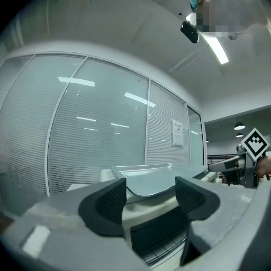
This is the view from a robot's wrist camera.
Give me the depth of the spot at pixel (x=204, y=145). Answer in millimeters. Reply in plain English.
Roughly 1723mm.
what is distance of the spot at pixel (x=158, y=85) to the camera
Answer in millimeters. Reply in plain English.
1293mm, roughly.
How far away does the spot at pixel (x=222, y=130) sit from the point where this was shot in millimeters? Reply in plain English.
It's roughly 2632mm from the lens.
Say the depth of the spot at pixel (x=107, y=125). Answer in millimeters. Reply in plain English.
Roughly 853mm from the viewpoint.
